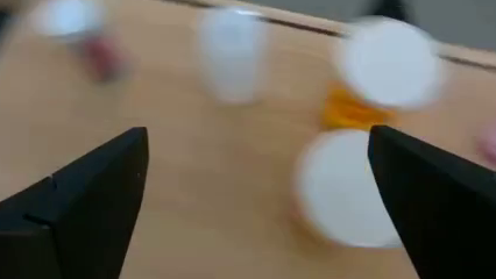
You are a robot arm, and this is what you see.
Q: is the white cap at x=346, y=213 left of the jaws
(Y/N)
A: N
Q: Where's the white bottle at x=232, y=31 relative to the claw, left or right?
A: Left
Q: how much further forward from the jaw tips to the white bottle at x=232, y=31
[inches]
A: 3.4 inches
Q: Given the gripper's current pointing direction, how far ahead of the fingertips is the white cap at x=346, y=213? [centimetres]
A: 2.0 centimetres
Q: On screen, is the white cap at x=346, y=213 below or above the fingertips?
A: Below
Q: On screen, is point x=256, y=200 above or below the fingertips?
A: Below
